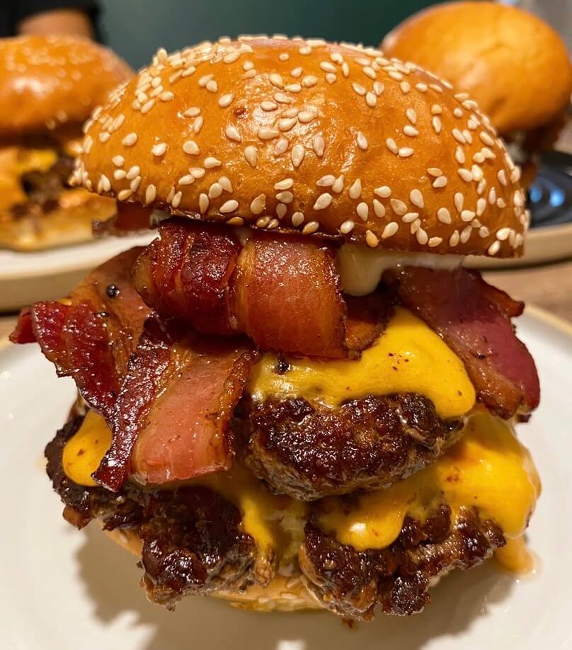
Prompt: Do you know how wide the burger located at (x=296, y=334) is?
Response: 117 millimetres

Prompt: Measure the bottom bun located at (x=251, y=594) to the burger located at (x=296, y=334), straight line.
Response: 63 millimetres

